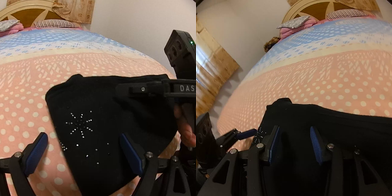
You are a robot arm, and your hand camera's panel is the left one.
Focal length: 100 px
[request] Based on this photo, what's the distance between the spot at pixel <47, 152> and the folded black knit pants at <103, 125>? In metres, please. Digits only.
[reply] 0.078
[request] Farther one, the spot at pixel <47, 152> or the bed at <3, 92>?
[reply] bed at <3, 92>
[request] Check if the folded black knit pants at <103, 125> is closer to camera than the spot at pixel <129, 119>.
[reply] yes
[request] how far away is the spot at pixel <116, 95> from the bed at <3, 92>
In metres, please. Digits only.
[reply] 0.225
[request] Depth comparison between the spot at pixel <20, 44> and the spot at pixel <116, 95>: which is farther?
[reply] spot at pixel <20, 44>
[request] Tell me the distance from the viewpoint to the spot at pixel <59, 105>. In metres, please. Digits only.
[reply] 0.137
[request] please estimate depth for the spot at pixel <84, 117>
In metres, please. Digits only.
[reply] 0.133
